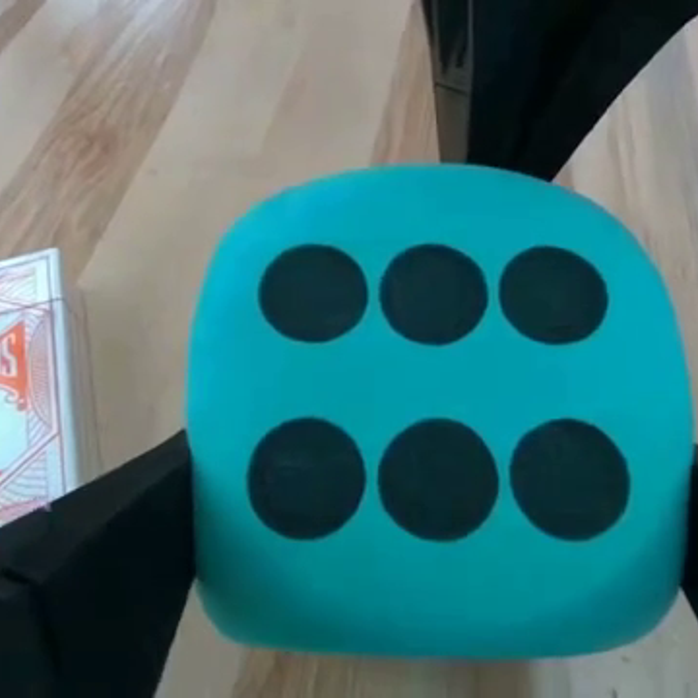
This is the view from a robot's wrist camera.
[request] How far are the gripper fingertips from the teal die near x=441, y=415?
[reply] 1.9 centimetres
